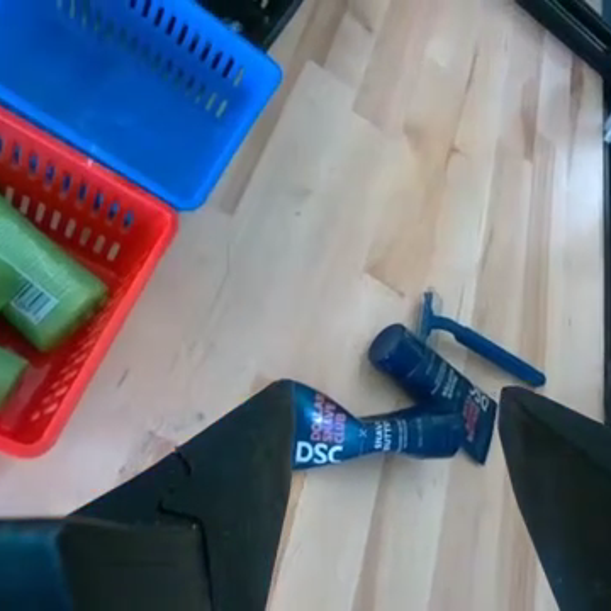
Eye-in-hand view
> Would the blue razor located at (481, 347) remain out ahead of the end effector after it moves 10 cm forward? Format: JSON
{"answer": true}
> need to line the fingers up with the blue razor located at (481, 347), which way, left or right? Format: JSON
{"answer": "right"}
